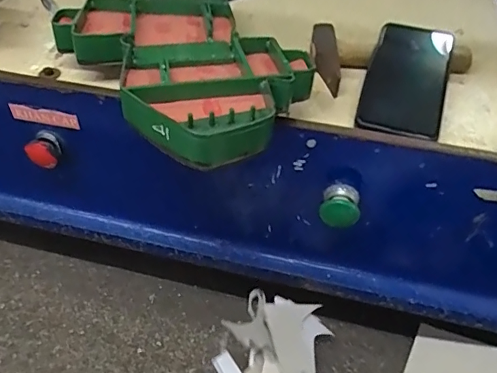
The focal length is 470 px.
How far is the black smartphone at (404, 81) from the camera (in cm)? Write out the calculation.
Opposite edges: (414, 27), (395, 134)
Actual size across the view ≈ 10.8 cm
Size in the image = √((414 - 395)² + (134 - 27)²) = 109 px
Distance from the camera = focal length × actual size / size in the image = 470 × 10.8 / 109 = 46.6 cm
